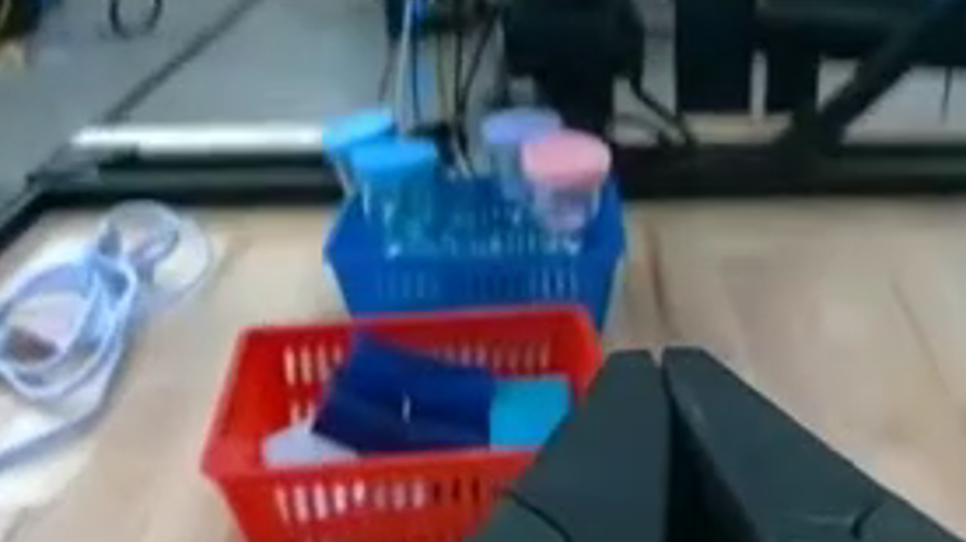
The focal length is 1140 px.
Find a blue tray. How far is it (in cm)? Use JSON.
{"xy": [495, 267], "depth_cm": 55.7}
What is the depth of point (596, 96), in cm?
73.7
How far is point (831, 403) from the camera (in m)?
0.527
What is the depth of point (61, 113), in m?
3.543
